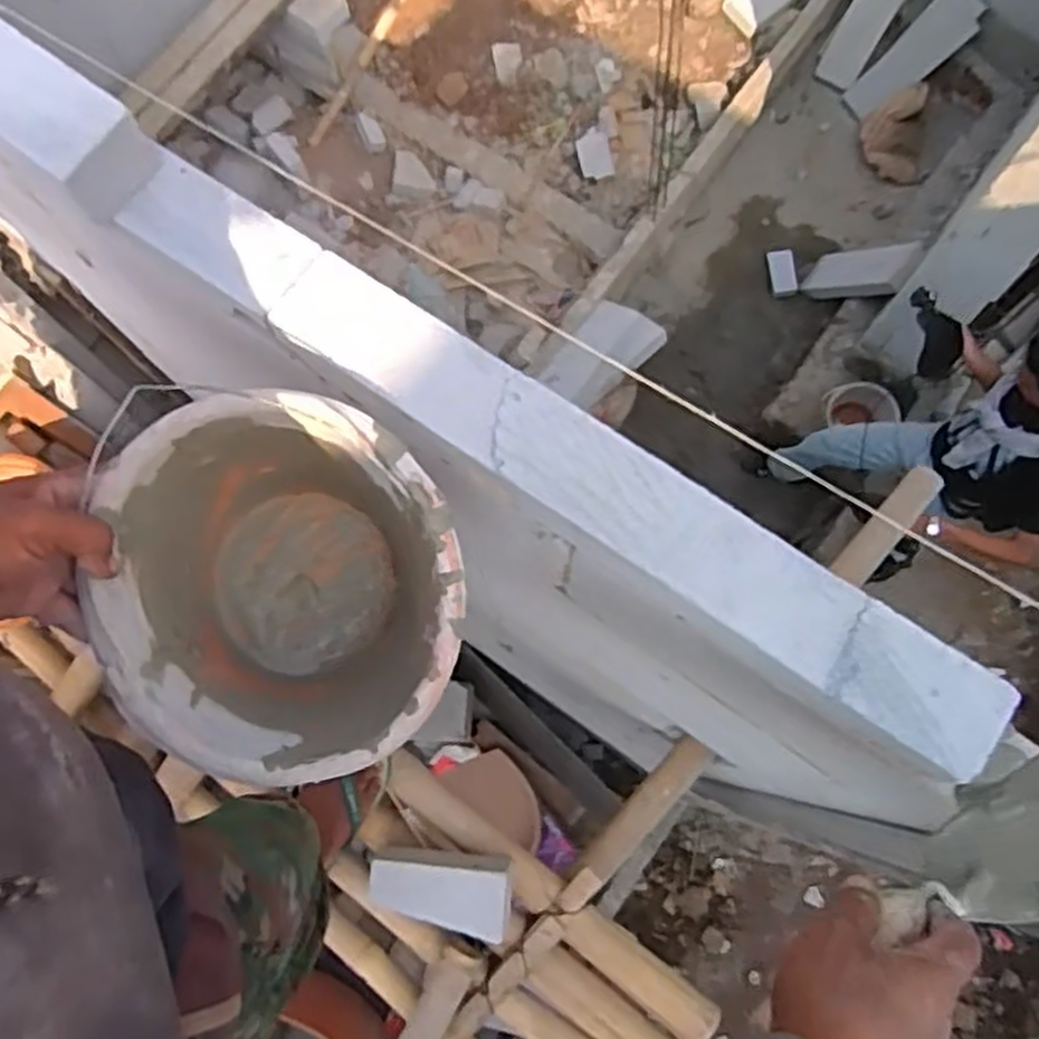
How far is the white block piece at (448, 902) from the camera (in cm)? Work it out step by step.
Endpoints: (368, 886), (510, 903)
Real span ≈ 20.6 cm
Apparent span = sqrt((510 - 368)^2 + (903 - 886)^2) = 143 px
Focal length ≈ 850 px
Depth = focal length * real span / apparent span = 850 * 20.6 / 143 = 122.4 cm
